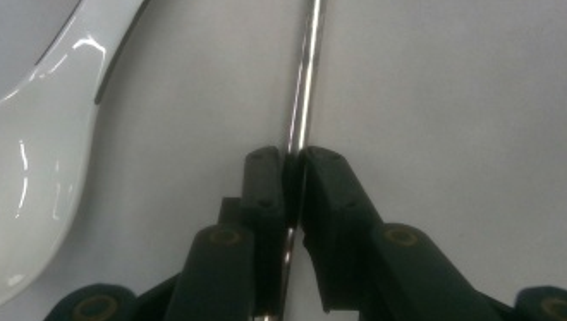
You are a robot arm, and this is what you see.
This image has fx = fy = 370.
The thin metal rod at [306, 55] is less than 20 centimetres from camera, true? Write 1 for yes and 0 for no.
1
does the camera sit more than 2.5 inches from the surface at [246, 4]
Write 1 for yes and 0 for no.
1
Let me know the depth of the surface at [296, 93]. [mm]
About 107 millimetres.
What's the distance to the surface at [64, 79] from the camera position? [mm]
About 91 millimetres.
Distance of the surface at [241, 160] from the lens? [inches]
About 4.3 inches.
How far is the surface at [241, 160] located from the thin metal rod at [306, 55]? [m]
About 0.035 metres.
